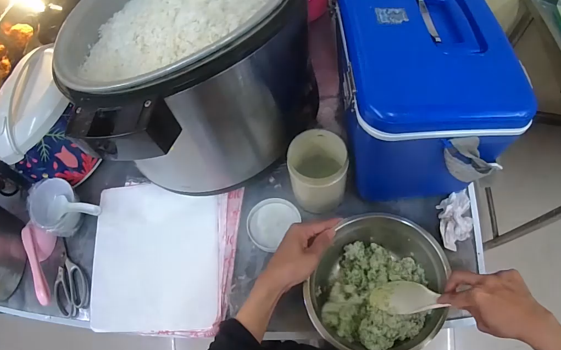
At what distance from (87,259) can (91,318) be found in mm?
116

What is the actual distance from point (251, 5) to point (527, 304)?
0.526 metres

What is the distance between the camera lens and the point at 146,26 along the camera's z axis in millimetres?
437

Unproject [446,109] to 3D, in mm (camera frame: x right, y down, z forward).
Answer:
(178, -76, 335)

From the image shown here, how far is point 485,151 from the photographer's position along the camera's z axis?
0.365 metres

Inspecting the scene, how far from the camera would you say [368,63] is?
361 millimetres

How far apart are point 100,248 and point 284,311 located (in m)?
0.365

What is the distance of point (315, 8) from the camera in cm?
59.8

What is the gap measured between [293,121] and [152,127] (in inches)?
10.27

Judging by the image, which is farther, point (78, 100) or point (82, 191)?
point (82, 191)

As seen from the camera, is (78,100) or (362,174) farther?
(362,174)

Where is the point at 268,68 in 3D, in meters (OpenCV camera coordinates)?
(-0.019, -0.145, 0.449)

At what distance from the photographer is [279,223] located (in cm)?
57.1

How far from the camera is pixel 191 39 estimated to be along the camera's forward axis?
0.405 metres

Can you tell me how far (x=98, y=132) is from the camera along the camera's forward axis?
32.4 cm

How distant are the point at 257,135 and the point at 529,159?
152.6 cm

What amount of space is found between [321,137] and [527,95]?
0.305 metres

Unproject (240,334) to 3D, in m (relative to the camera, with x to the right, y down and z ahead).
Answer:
(-0.055, 0.194, 0.385)

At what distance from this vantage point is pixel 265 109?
0.494m

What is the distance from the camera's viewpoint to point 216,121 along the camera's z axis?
49.9 centimetres
